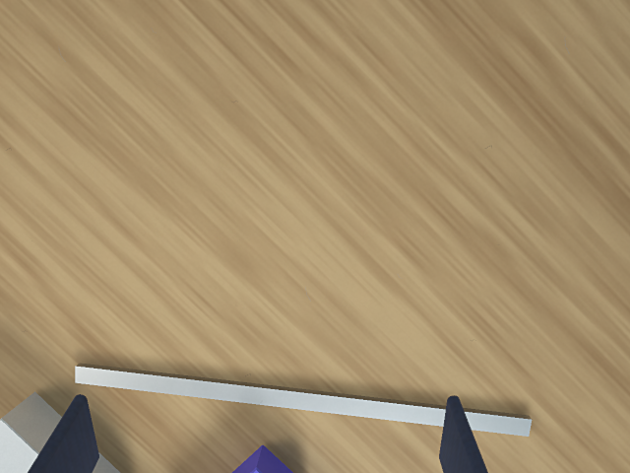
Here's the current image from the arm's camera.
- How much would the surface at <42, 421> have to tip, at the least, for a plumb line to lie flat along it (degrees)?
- ~0 deg
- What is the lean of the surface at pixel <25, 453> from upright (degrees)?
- ~90 deg
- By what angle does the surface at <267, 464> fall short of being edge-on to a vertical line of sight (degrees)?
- ~0 deg
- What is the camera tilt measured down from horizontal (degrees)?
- ~79 deg
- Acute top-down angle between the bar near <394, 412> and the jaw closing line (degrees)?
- ~5 deg
